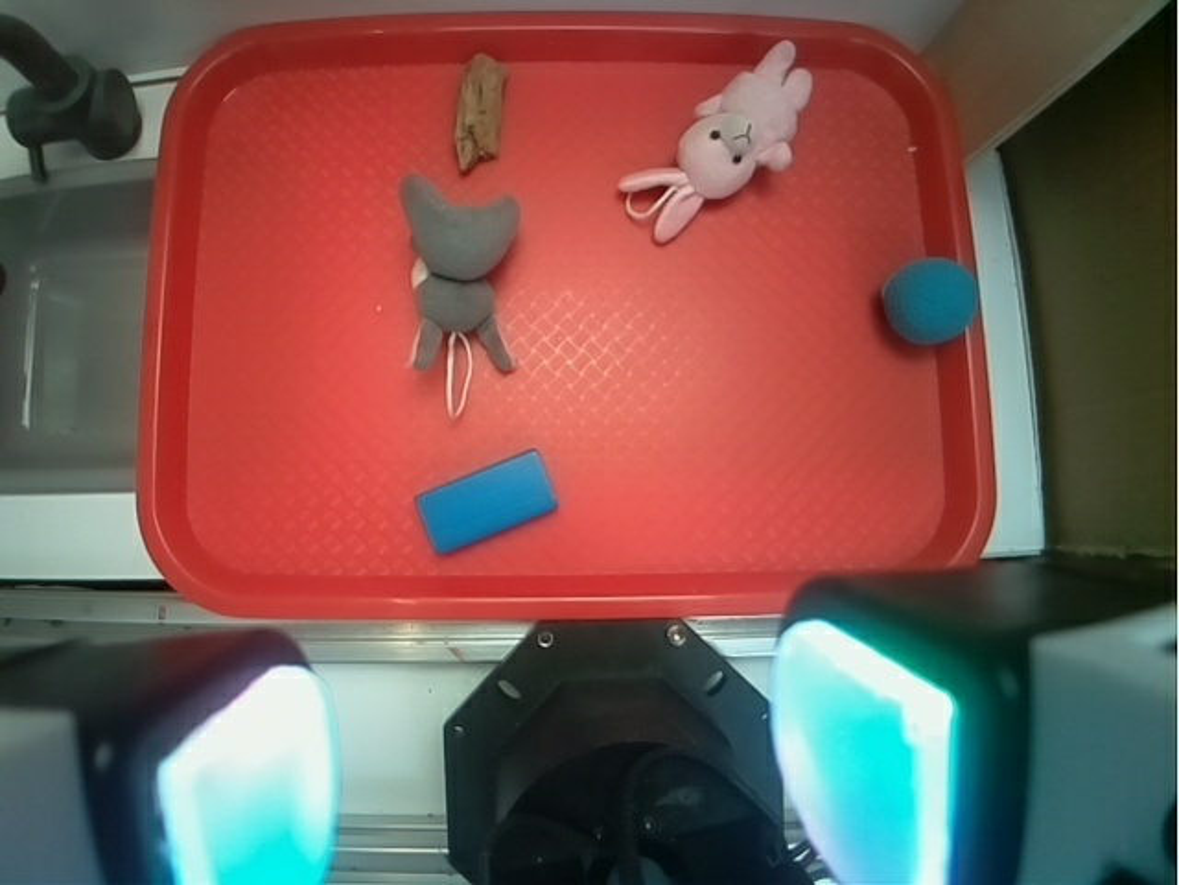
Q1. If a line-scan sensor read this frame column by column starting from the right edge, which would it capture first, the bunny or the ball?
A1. The ball

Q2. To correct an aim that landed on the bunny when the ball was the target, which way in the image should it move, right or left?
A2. Right

